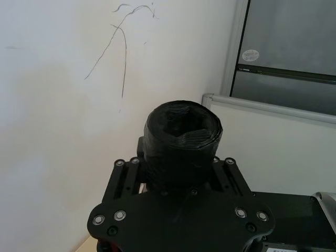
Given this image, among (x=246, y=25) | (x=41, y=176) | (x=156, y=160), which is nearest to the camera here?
(x=156, y=160)

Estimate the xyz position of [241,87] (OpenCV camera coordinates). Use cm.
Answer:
(36.9, -19.8, 103.3)

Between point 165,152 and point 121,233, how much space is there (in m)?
0.047

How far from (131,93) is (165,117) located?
234mm

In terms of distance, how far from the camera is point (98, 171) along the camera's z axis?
0.342m

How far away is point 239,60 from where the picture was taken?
985mm

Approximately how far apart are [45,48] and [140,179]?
0.537 ft

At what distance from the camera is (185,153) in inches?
4.62

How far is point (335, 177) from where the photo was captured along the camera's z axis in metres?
0.707

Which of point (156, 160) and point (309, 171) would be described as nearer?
point (156, 160)

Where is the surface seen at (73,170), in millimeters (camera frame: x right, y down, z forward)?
(-132, 61, 290)

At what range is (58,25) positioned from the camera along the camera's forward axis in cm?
20.7

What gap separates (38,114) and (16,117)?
0.022 m

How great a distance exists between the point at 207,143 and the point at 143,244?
6.1 cm

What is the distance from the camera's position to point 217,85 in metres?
0.925

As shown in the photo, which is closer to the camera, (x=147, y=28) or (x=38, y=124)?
(x=38, y=124)

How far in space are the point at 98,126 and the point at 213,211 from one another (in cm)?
24.0

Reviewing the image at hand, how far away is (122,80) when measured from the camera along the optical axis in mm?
325

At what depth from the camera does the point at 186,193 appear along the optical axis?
12.2 cm

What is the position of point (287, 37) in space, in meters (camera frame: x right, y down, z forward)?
(0.527, -0.391, 0.896)

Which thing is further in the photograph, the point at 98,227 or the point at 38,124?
the point at 38,124

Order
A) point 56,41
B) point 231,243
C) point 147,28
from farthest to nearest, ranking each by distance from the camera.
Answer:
point 147,28 > point 56,41 > point 231,243

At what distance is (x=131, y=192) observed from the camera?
12.9 cm
